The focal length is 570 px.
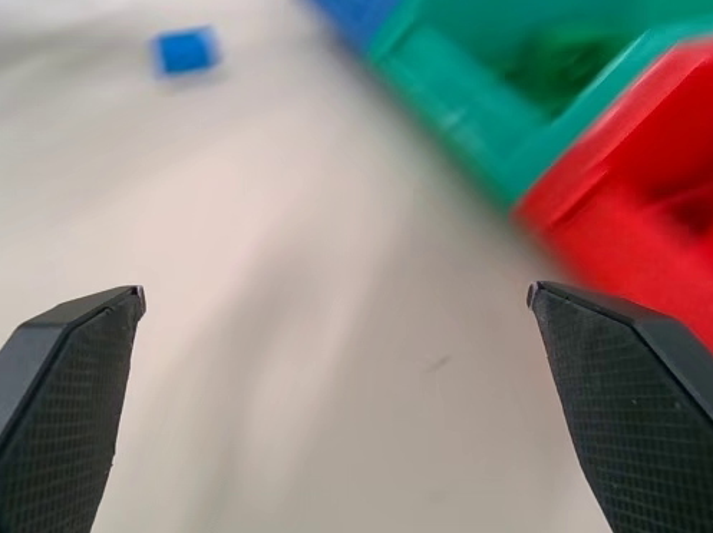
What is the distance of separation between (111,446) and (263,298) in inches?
4.95

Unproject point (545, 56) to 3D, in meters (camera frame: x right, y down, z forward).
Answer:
(0.090, -0.100, 0.274)

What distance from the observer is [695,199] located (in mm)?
198

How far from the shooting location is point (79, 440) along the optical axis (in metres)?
0.070

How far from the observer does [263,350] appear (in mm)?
191

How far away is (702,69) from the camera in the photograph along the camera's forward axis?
0.169 m

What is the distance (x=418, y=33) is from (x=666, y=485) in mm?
214

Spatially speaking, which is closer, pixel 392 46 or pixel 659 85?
pixel 659 85

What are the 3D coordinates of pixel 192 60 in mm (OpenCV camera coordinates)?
(-88, -111, 297)

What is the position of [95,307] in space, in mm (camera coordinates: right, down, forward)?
(-39, 6, 81)

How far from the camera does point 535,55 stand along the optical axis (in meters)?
0.278

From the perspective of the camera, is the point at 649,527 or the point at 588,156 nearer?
the point at 649,527

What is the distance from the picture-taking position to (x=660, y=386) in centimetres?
7.0

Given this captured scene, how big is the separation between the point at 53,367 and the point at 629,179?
0.180 m

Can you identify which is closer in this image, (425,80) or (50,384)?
(50,384)

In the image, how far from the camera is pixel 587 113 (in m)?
0.186

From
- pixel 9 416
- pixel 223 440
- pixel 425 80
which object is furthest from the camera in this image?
pixel 425 80

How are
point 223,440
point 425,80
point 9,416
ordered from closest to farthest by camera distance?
1. point 9,416
2. point 223,440
3. point 425,80

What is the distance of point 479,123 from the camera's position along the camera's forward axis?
0.215 metres

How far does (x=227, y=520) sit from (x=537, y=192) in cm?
13.7

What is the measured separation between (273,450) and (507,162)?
125 mm

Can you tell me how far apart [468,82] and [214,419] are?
15.5 cm

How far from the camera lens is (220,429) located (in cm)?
17.1
